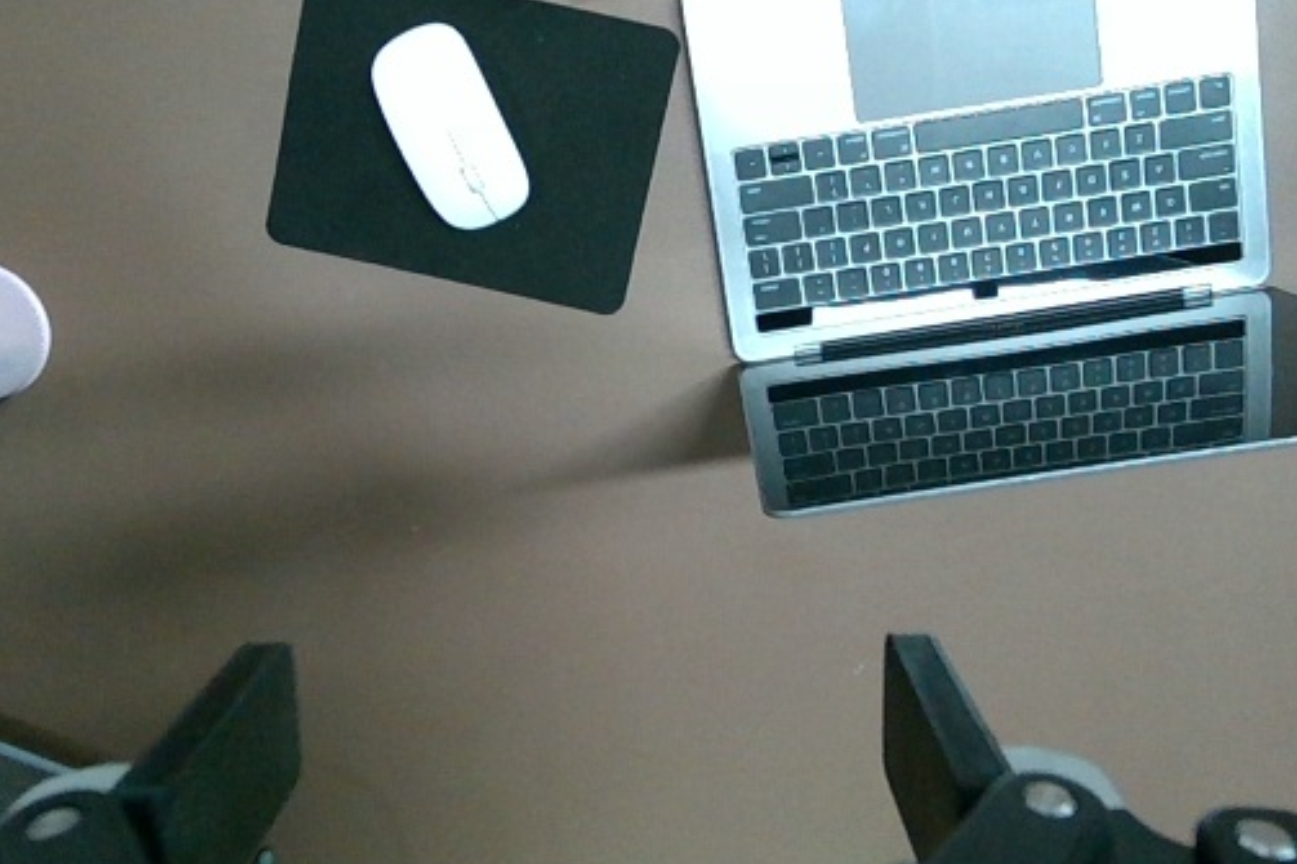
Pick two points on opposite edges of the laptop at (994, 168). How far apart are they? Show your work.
True size ≈ 30.3 cm
Opposite edges: (713, 213), (1263, 125)
Size in the image = √((1263 − 713)² + (213 − 125)²) = 557 px
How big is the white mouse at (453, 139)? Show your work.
True size ≈ 11.1 cm
Opposite edges: (404, 34), (493, 223)
Size in the image = √((493 − 404)² + (223 − 34)²) = 209 px
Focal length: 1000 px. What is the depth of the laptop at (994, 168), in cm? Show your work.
Distance from the camera = focal length × true size / size in the image = 1000 × 30.3 / 557 = 54.4 cm
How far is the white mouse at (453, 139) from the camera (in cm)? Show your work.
Distance from the camera = focal length × true size / size in the image = 1000 × 11.1 / 209 = 53.1 cm
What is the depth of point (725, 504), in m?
0.586
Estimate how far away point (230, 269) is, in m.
0.569
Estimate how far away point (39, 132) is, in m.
0.558
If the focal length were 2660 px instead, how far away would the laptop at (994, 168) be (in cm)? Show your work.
Distance from the camera = focal length × true size / size in the image = 2660 × 30.3 / 557 = 144.7 cm
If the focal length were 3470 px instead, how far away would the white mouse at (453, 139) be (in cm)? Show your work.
Distance from the camera = focal length × true size / size in the image = 3470 × 11.1 / 209 = 184.3 cm
